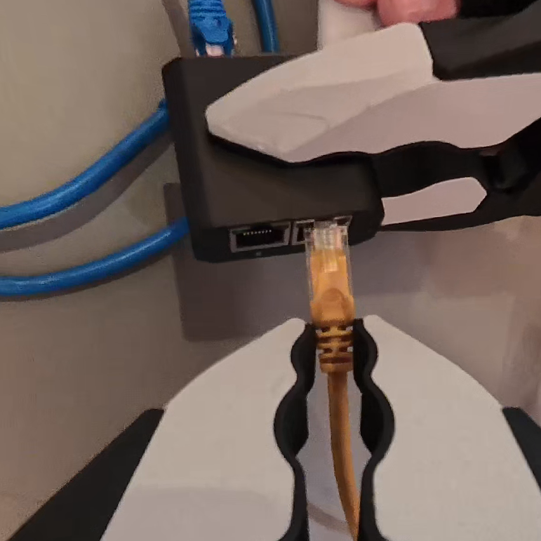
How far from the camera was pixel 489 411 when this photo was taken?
0.086 metres

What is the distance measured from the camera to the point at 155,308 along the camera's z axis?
7.55 inches

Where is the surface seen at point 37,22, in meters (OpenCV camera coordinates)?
(-0.072, -0.075, 0.194)

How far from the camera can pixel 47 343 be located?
0.179 m

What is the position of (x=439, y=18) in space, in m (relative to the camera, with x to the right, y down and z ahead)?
(0.044, -0.061, 0.136)

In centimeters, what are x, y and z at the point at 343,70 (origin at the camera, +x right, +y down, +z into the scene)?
(1.8, -4.4, 12.7)

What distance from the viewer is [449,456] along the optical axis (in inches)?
3.00

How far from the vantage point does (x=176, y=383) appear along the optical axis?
0.190 m

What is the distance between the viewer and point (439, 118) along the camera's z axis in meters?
0.135

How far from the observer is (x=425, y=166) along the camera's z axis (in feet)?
0.552

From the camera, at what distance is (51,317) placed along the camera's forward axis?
181 mm

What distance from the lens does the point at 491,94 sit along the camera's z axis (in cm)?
13.0
